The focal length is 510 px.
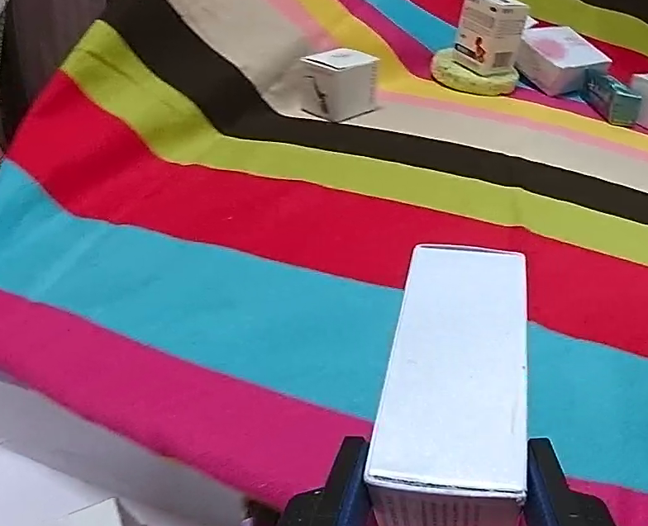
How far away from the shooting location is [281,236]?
0.779 ft

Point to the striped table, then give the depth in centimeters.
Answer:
(287, 243), 23.4 centimeters

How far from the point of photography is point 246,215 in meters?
0.25

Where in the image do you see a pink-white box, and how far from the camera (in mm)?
(564, 57), 402 mm

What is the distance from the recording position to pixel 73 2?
42.07 inches

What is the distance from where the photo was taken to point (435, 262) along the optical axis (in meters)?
0.15

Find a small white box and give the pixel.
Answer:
(340, 83)

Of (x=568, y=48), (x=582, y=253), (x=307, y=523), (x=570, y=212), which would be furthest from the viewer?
(x=568, y=48)

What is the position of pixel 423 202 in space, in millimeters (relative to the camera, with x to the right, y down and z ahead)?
(50, -31, 258)

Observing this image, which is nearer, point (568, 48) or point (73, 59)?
point (73, 59)

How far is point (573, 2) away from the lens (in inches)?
18.20

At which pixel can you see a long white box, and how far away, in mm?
(460, 375), 116 mm

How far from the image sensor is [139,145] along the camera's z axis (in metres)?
0.30

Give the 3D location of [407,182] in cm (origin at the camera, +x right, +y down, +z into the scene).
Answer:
(4.4, -4.4, 27.3)

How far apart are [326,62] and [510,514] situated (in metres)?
0.30

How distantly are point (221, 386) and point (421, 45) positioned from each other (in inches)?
15.08

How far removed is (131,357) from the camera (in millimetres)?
182

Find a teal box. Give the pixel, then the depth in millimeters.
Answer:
(613, 96), 354 millimeters

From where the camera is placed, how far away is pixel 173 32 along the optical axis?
318 mm

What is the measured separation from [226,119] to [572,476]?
29.5cm

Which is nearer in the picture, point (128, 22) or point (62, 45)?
point (128, 22)

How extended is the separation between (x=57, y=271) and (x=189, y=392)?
110 mm
